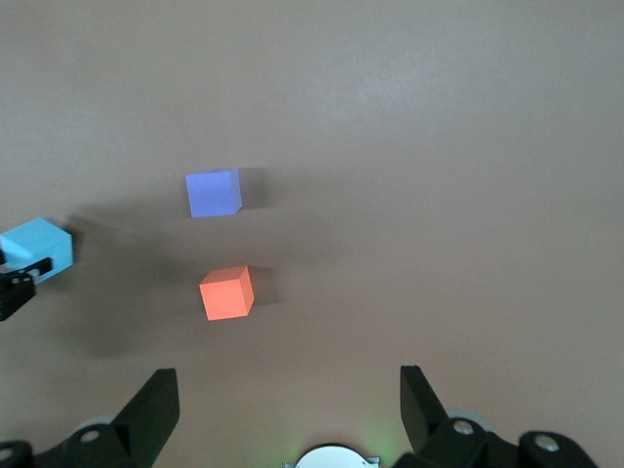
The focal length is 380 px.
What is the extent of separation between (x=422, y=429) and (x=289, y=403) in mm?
626

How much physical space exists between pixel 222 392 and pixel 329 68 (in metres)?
0.575

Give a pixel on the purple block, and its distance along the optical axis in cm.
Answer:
(212,192), 52.0 cm

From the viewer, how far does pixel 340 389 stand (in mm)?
676

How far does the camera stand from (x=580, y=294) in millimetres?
613

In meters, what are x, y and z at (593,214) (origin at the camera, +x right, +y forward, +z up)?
(0.429, 0.575, 0.033)

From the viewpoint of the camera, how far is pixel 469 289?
61.6cm

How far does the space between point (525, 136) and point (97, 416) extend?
0.882 m

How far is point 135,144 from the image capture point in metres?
0.563

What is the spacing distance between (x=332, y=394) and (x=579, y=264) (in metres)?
0.466

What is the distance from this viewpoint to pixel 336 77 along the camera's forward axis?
1.739 ft

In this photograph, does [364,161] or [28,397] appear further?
[28,397]

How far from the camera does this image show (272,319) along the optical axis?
0.640 metres

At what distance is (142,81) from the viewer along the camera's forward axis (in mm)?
537

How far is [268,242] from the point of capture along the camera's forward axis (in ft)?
1.974

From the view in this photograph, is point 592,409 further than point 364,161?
Yes

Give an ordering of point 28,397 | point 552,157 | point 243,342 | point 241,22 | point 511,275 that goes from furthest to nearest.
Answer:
point 28,397, point 243,342, point 511,275, point 552,157, point 241,22

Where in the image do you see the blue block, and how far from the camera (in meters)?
(39,249), 0.525 meters

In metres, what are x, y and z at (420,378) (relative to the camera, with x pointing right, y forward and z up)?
(0.038, 0.134, -0.051)

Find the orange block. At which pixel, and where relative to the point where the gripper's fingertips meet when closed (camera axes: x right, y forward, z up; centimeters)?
(226,293), offset (-12.0, 39.7, -2.7)
